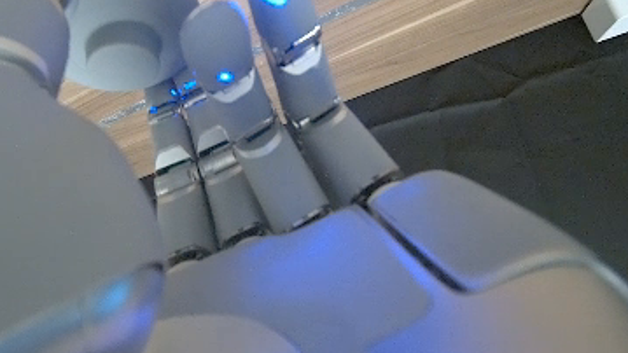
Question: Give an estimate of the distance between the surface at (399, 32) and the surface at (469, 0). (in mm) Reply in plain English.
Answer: That's roughly 77 millimetres.

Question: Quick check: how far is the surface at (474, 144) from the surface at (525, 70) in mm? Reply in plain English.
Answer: Roughly 116 millimetres.

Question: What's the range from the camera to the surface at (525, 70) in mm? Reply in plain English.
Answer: Roughly 609 millimetres.

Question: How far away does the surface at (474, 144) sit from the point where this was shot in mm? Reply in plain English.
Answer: Maybe 607 millimetres.

